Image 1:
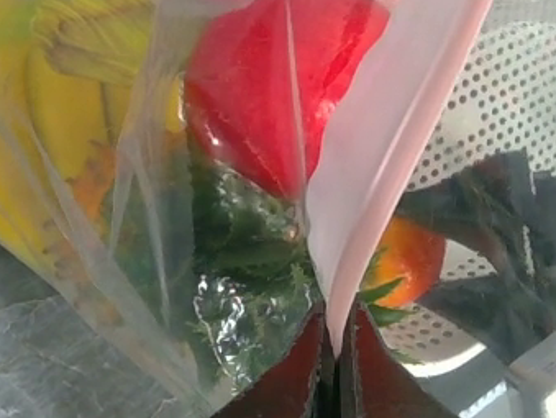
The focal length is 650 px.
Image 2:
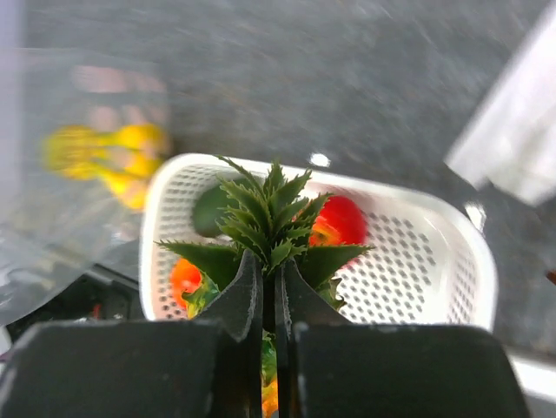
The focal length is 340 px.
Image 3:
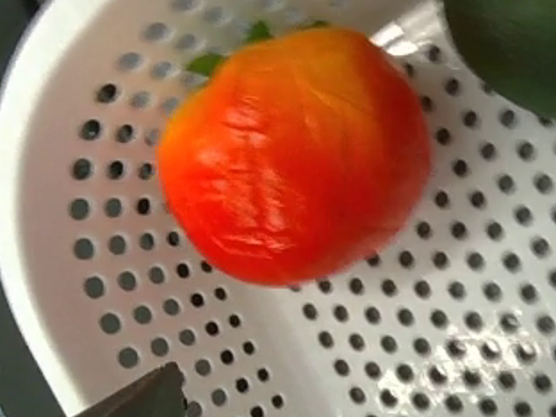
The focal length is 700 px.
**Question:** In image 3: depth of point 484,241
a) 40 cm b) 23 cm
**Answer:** b) 23 cm

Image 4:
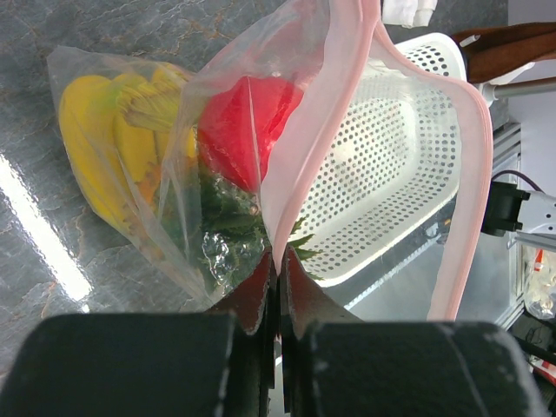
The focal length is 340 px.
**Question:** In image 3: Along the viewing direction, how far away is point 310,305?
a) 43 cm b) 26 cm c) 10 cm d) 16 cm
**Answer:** b) 26 cm

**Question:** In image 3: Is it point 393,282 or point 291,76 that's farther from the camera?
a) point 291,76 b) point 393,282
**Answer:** b) point 393,282

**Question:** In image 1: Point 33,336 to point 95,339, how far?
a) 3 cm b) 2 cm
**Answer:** a) 3 cm

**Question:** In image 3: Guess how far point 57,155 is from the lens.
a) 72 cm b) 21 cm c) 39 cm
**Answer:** b) 21 cm

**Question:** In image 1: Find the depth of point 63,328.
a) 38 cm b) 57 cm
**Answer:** a) 38 cm

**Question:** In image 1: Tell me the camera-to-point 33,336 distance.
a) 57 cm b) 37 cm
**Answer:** b) 37 cm

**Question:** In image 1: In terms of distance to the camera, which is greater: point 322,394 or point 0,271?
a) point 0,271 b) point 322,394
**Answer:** a) point 0,271

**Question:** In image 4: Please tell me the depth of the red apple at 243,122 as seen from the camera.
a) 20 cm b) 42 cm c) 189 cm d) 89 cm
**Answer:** a) 20 cm

